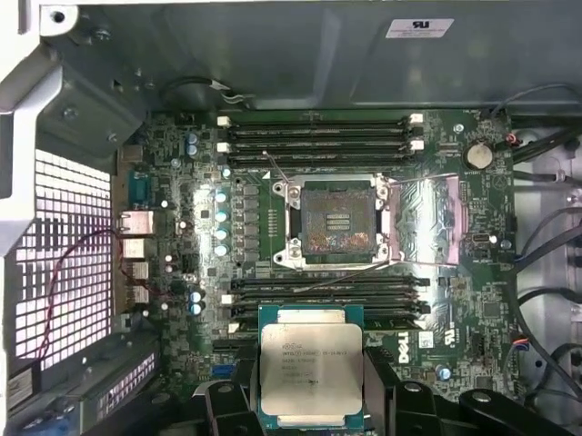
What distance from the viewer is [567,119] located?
0.304m

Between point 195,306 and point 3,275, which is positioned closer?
point 3,275

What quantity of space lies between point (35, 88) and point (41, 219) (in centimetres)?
6.2

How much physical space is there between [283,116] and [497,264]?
8.27 inches

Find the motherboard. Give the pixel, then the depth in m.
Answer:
[473,310], 0.285 m

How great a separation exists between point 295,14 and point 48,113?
118 mm

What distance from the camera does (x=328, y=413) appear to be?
0.479ft

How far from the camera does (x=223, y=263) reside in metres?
0.286

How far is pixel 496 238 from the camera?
0.288 meters

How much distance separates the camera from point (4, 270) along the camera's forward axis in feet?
0.446

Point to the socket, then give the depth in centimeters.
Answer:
(336, 221), 28.5 centimeters

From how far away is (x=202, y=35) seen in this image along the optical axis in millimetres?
173

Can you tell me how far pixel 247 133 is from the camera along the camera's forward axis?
28.7cm

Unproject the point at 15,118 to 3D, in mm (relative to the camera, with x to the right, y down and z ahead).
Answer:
(-119, -45, 153)

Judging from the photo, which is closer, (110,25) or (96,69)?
(110,25)

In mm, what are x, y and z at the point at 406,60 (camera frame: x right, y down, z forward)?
(69, -96, 212)

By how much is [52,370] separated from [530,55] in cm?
31.3

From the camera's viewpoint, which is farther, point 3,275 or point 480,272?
point 480,272

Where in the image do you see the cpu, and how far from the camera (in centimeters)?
(309, 366), 14.6 centimeters

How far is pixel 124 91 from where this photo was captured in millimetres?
211
